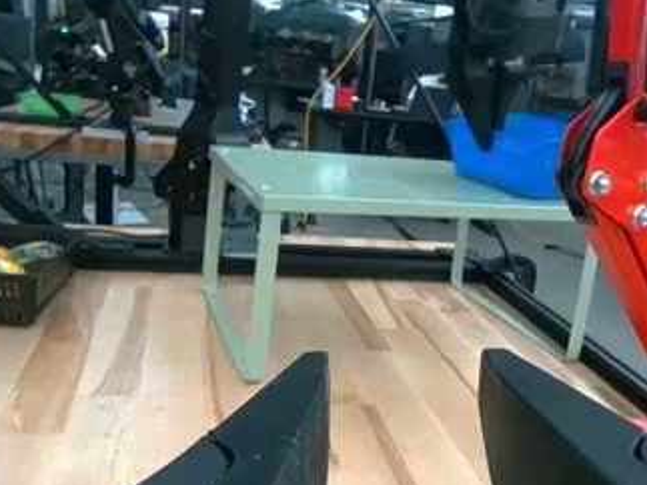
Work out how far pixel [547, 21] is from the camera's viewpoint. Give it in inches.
about 21.4 in
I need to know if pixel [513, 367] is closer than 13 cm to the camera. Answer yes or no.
yes
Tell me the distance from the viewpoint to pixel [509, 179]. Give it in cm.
about 61.0 cm
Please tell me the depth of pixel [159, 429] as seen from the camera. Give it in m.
about 0.442 m
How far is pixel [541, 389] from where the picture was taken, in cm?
about 8.9 cm
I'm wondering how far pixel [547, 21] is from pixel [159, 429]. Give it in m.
about 0.440 m
